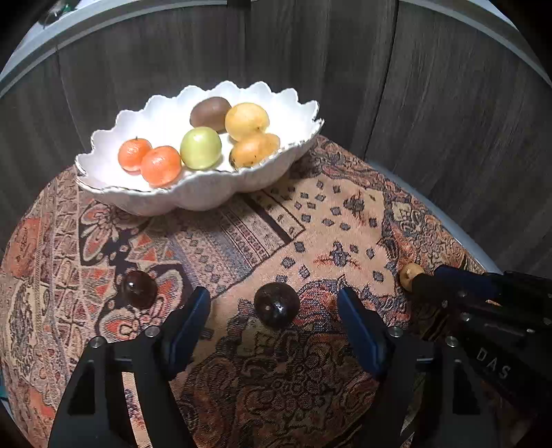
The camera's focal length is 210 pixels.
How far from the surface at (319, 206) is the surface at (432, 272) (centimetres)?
13 centimeters
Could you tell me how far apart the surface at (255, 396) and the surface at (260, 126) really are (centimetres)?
25 centimeters
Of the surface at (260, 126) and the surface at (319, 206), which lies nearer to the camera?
The surface at (319, 206)
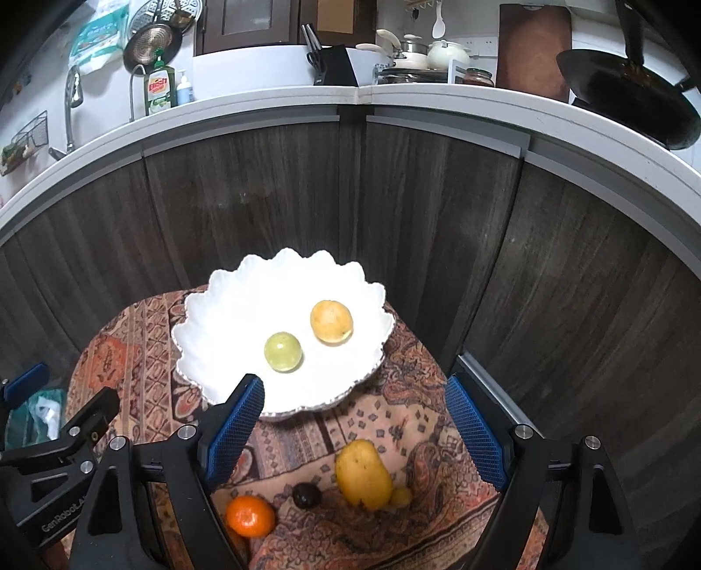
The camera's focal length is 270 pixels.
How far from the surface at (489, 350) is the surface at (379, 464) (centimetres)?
25 centimeters
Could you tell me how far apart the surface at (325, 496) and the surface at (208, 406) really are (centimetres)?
18 centimeters
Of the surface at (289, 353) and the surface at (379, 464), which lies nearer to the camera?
The surface at (379, 464)
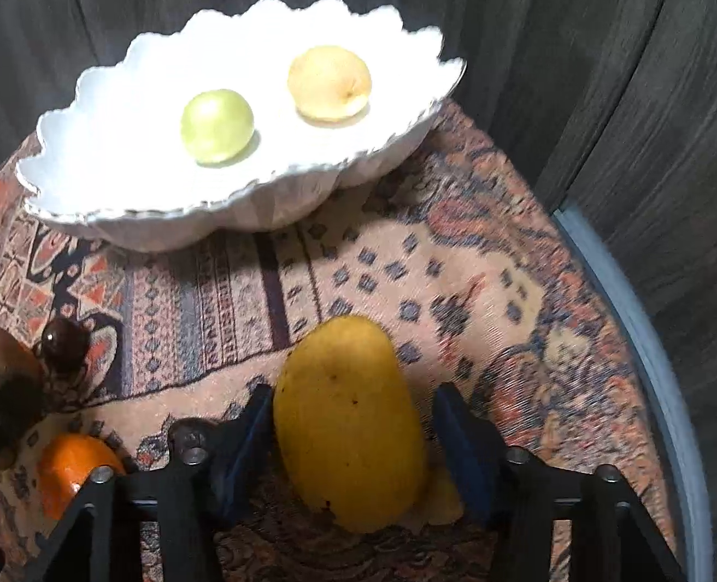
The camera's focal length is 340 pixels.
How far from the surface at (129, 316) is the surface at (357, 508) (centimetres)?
14 centimeters
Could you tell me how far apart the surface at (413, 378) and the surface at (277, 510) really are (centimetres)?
8 centimeters
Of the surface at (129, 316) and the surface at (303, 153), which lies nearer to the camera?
The surface at (129, 316)
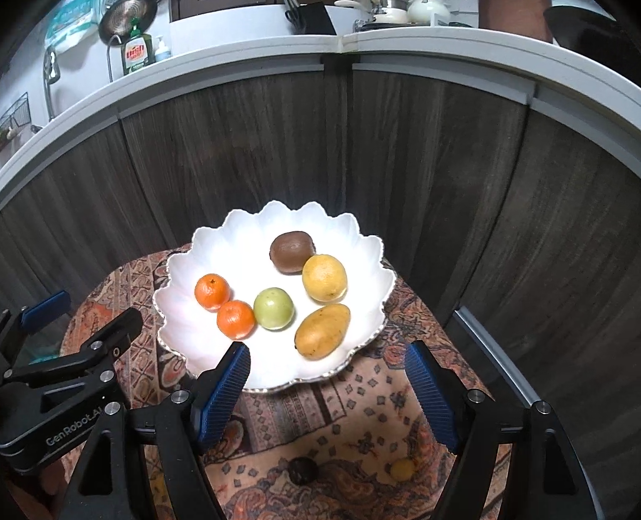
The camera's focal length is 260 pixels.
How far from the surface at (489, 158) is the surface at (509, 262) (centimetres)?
13 centimeters
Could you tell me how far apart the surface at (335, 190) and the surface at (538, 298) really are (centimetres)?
50 centimeters
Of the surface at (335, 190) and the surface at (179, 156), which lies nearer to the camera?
The surface at (179, 156)
